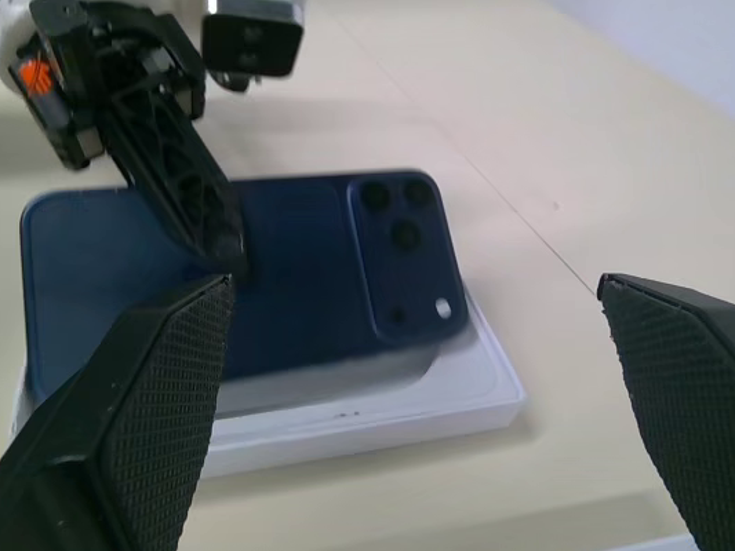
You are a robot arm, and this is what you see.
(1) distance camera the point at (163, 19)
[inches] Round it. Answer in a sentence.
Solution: The range from the camera to the point at (163, 19) is 8 in.
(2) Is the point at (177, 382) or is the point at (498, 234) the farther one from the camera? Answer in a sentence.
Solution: Of the two, the point at (177, 382) and the point at (498, 234), the farther is the point at (498, 234).
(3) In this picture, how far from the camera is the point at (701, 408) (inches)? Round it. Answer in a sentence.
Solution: Along the camera's viewing axis, the point at (701, 408) is 3 in out.
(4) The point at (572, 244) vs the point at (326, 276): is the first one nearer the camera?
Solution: no
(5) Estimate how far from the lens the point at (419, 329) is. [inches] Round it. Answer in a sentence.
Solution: The point at (419, 329) lies at roughly 8 in from the camera.
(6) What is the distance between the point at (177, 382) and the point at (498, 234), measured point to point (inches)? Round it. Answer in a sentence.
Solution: In the real scene, the point at (177, 382) and the point at (498, 234) are separated by 10 in, point to point.
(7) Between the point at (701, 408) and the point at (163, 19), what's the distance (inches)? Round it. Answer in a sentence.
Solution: The distance of the point at (701, 408) from the point at (163, 19) is about 8 in.
